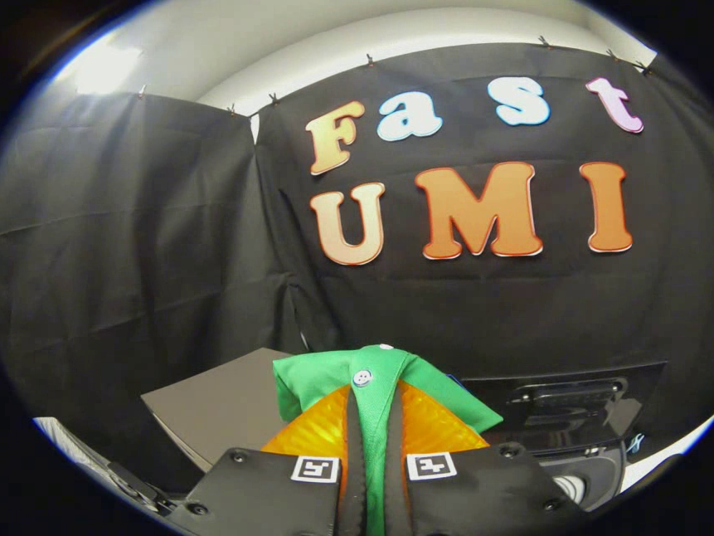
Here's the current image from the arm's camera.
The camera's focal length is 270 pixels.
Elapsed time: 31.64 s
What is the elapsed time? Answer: 31.64 seconds
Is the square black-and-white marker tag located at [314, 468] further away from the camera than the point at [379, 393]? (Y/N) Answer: N
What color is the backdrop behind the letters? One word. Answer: Black
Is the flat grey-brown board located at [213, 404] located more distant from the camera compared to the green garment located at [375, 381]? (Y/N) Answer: Y
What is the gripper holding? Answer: A piece of green fabric
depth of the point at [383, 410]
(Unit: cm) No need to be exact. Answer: 11 cm
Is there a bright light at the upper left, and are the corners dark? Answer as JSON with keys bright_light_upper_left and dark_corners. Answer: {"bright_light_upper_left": true, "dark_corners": true}
